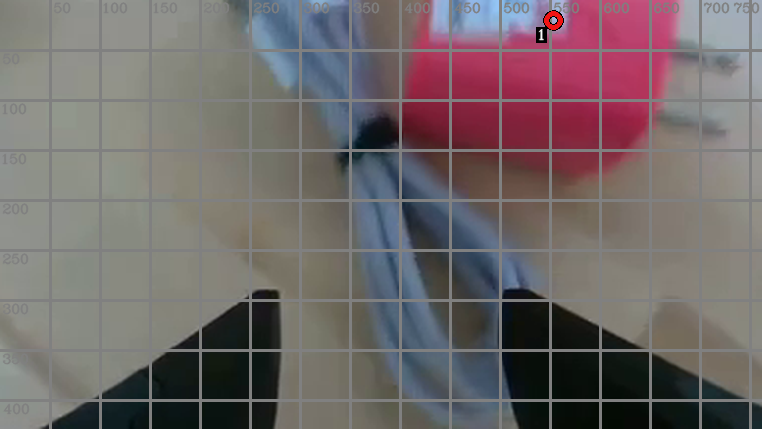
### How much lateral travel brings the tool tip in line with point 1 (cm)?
2.2 right

